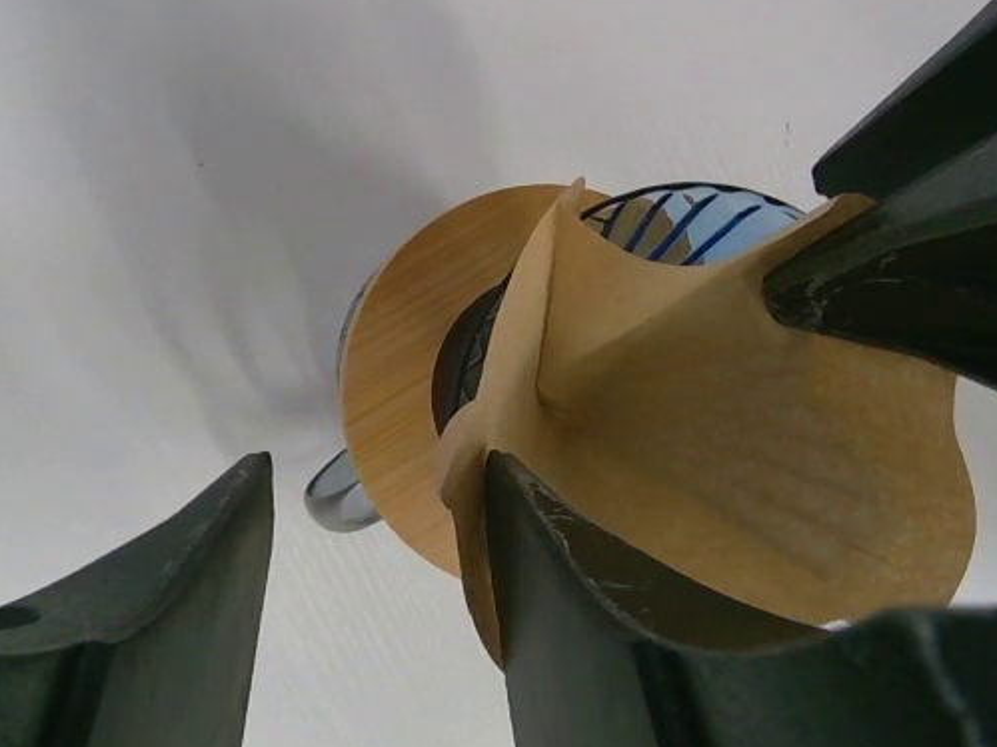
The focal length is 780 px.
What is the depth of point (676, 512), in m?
0.162
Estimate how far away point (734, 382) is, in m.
0.156
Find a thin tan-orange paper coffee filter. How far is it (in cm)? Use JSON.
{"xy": [782, 462], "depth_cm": 15.6}
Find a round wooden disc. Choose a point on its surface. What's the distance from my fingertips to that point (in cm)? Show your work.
Where the fingertips would meet: pixel (376, 470), depth ≈ 14.9 cm
Round wooden disc: pixel (466, 250), depth ≈ 22.2 cm
Ahead = object depth − fingertip depth = 22.2 − 14.9 = 7.3 cm
Right of the fingertips ≈ 2.5 cm
Down from the fingertips ≈ -5.4 cm
Total distance = √(ahead² + right² + down²) = √(7.3² + 2.5² + (-5.4)²) = 9.4 cm
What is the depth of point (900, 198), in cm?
12.3
